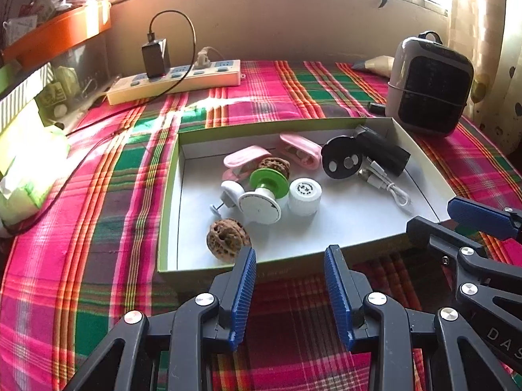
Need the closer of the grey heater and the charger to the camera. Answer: The grey heater
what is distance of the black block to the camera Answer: 9.3 inches
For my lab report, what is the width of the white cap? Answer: 1.0 inches
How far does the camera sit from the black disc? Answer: 9.0 inches
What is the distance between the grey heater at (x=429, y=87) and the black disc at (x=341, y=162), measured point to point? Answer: 6.7 inches
